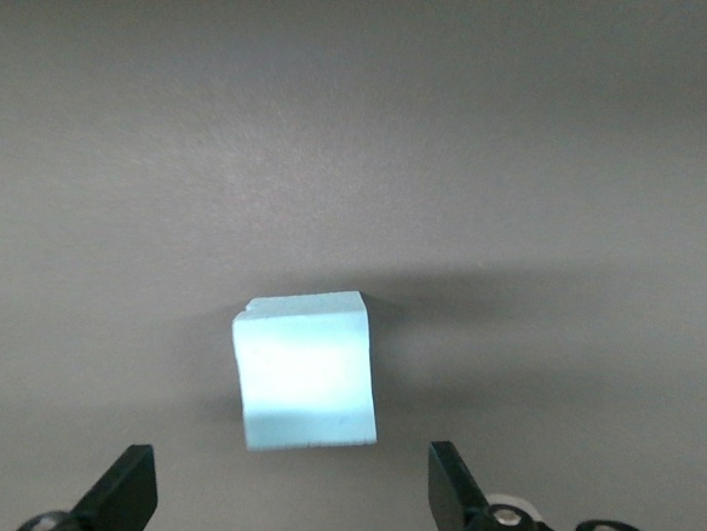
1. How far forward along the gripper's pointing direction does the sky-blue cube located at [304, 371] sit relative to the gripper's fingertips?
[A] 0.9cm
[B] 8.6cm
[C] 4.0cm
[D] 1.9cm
C
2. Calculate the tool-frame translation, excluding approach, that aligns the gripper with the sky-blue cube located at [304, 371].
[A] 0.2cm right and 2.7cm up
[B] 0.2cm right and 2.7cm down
A
